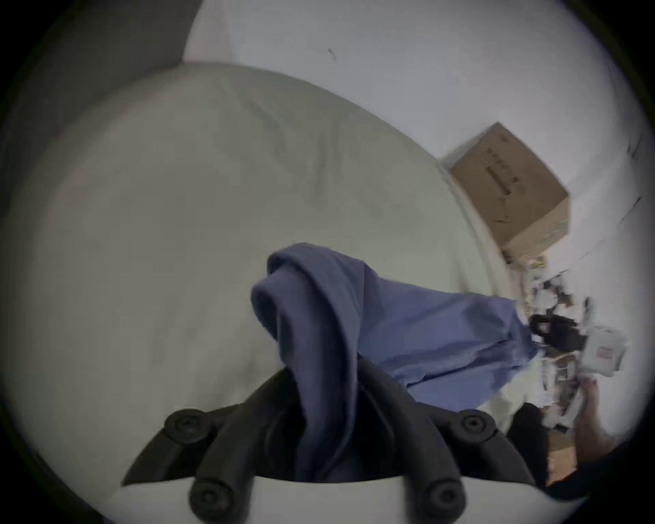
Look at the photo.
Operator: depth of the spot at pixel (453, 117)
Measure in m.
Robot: approx. 0.659 m
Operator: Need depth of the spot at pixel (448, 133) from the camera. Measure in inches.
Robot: approx. 29.4 in
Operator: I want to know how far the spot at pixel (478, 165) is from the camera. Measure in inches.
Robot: approx. 32.6 in
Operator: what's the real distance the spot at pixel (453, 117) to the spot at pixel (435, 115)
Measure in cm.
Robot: approx. 10.9 cm
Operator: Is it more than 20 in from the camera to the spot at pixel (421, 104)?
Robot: yes
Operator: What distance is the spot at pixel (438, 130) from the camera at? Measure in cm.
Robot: approx. 73.7 cm
